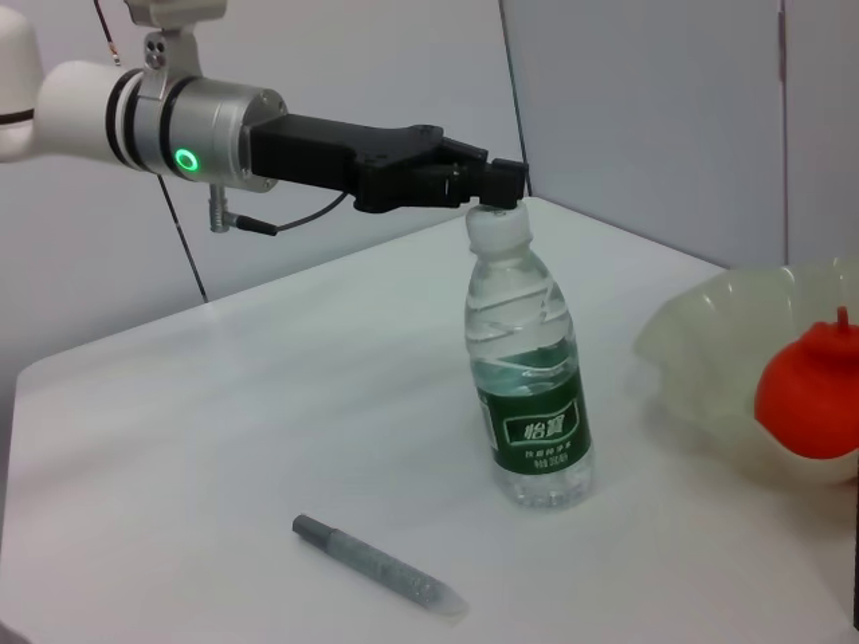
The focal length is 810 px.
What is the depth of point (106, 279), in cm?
83.6
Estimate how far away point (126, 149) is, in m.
0.45
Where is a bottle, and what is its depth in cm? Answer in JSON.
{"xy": [530, 389], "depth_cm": 43.3}
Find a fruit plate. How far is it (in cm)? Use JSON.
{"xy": [698, 349], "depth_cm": 53.7}
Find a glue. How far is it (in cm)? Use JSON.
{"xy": [383, 570], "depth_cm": 43.7}
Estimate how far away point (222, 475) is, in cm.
56.6
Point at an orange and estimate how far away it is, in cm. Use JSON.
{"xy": [812, 389], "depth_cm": 44.1}
